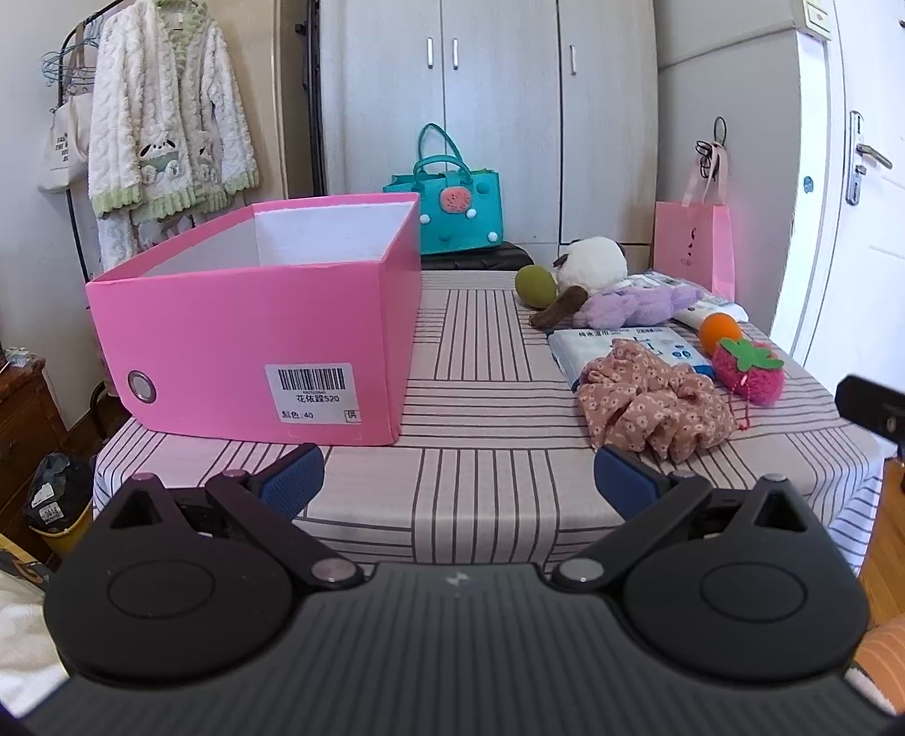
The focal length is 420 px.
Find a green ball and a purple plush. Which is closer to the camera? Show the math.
Green ball: pixel (535, 285), depth: about 42.1 cm
Purple plush: pixel (636, 305), depth: about 34.8 cm
Comparison: 34.8 < 42.1
Closer to the camera: purple plush
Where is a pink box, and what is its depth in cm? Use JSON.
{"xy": [268, 323], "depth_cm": 20.2}
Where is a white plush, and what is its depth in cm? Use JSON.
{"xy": [595, 264], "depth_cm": 39.2}
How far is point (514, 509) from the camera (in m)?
0.198
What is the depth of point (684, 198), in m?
1.002
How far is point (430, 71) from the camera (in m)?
1.021
